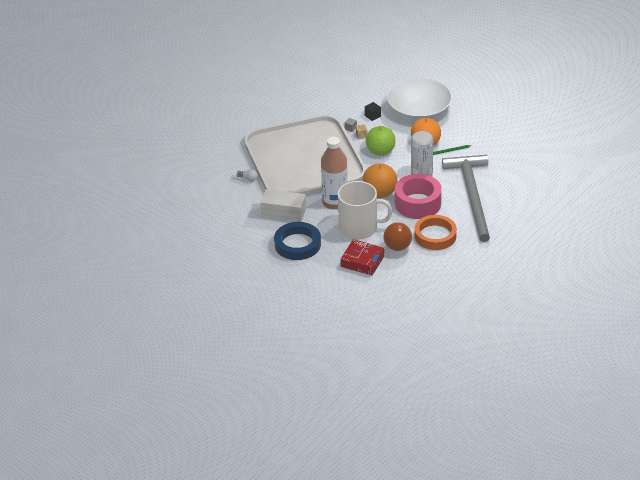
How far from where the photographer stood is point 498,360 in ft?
12.42

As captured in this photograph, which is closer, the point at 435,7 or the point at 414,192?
the point at 414,192

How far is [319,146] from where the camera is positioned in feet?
14.31

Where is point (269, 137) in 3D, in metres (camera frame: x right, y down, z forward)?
(-0.127, -0.257, 4.393)

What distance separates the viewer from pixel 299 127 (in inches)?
174.04

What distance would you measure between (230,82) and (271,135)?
0.850 feet

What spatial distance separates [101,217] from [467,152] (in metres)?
0.91

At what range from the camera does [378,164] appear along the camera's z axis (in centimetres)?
418.5

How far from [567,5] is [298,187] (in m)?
1.06

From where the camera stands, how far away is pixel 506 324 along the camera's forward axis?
3.87 m

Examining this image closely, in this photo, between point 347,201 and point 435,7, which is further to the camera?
point 435,7

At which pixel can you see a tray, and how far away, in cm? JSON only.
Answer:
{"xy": [299, 153], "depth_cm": 434.1}

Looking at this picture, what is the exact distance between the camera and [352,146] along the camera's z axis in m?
4.34

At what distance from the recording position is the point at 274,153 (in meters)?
4.34

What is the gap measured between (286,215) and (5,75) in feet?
3.19

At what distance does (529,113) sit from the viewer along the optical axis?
4444 mm

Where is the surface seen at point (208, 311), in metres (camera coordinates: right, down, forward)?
(-0.250, 0.160, 3.926)
